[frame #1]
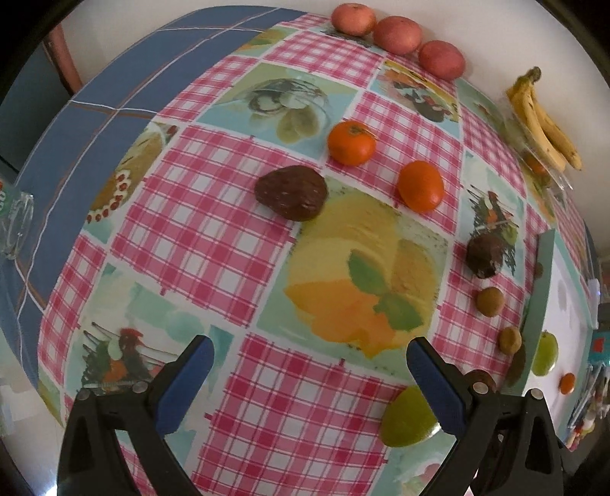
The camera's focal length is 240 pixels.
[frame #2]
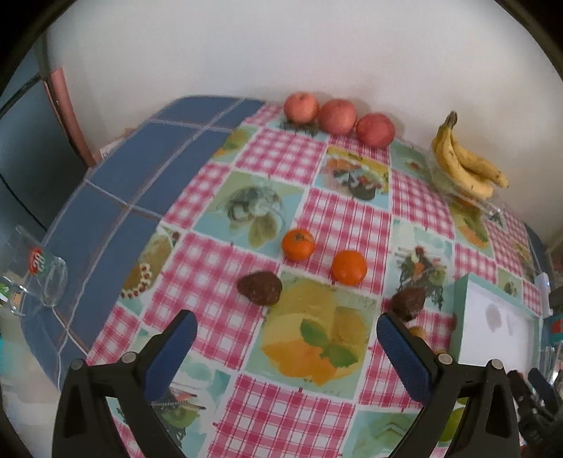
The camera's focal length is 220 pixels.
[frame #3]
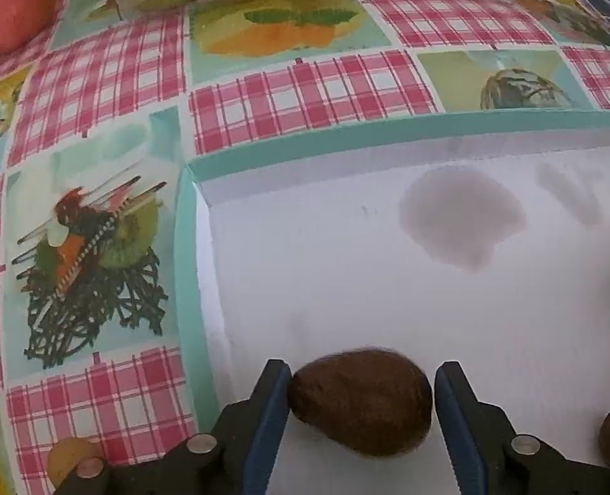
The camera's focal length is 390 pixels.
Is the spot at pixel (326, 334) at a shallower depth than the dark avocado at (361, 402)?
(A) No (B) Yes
A
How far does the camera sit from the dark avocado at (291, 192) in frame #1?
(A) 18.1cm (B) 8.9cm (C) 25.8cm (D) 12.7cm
D
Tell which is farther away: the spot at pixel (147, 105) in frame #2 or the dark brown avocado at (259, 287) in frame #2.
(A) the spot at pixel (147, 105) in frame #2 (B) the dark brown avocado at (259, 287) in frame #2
A
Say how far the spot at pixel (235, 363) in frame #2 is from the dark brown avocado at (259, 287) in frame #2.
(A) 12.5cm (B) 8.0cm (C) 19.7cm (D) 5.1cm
B
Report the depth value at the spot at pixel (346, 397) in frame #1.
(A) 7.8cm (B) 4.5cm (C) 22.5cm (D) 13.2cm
D
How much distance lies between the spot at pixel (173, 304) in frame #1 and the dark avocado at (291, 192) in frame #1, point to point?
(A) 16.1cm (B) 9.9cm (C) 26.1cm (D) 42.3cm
B
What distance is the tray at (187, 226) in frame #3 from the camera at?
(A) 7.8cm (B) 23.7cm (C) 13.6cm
C
